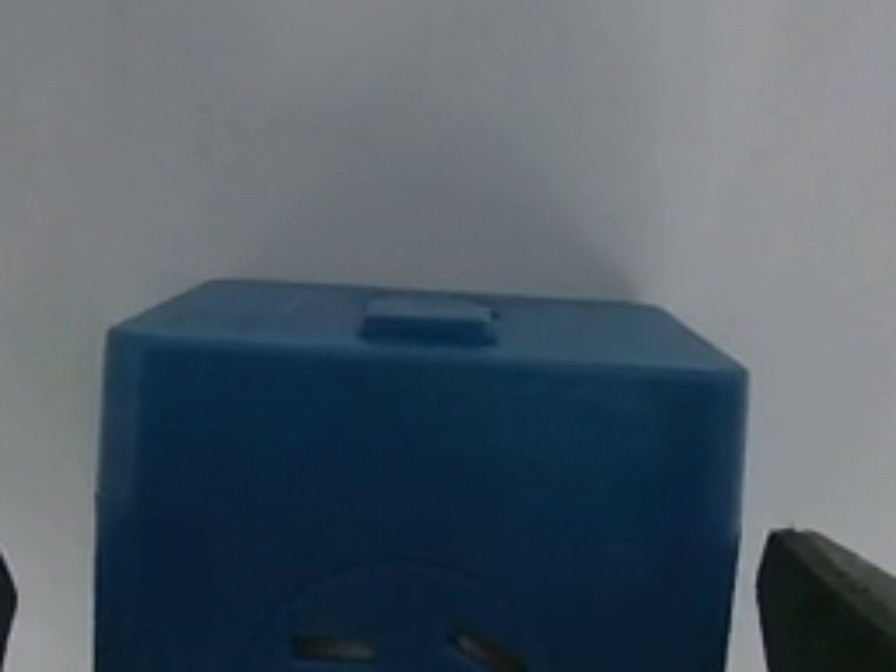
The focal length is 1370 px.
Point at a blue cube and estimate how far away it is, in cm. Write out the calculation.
Position in the image: (418, 561)
Endpoints: (94, 604), (726, 643)
Apparent size = sqrt((726 - 94)^2 + (643 - 604)^2) = 633 px
Real size: about 5.8 cm
Depth = focal length * real size / apparent size = 1370 * 5.8 / 633 = 12.6 cm
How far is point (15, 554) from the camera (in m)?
0.179
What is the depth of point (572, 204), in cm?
17.0
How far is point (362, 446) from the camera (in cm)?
12.2
